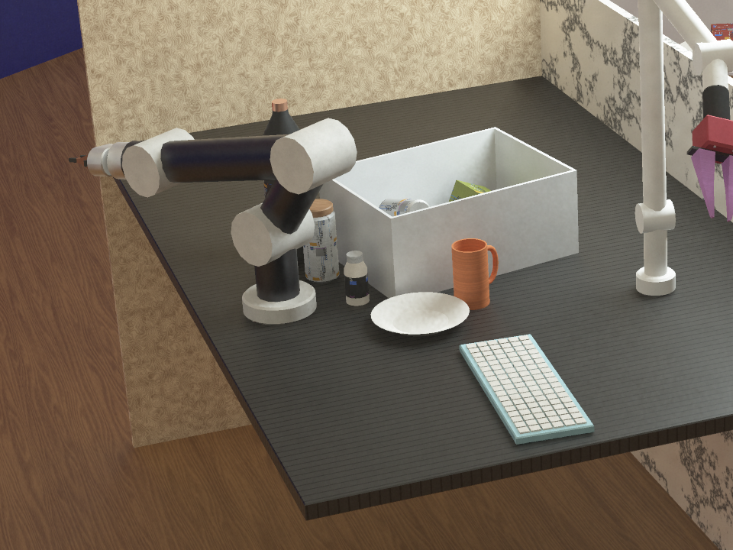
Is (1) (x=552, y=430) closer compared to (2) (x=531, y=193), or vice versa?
(1) (x=552, y=430)

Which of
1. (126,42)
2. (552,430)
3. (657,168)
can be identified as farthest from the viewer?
(126,42)

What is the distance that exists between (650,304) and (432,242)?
0.413 metres

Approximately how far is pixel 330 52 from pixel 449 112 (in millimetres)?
308

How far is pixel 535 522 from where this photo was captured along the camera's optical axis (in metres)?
4.531

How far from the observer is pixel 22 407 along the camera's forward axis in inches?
204.96

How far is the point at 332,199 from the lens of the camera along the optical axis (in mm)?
3927

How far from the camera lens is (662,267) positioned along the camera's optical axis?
3.725 m

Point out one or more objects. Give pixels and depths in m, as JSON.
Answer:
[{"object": "keyboard", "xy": [525, 389], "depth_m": 3.393}, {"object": "jar", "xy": [322, 244], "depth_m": 3.846}]

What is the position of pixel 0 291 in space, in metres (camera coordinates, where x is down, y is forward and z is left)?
(0.047, 5.888, 1.054)

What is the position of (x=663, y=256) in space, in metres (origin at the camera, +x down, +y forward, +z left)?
(-0.034, 3.717, -0.539)

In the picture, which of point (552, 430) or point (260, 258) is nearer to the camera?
point (552, 430)

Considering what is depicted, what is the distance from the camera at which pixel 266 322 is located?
3.724m

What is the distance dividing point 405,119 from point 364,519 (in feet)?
3.009

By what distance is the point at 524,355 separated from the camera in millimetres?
3510

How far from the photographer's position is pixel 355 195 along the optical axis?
382.6 centimetres

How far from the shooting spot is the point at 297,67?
4.728 metres

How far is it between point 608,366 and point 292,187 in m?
0.627
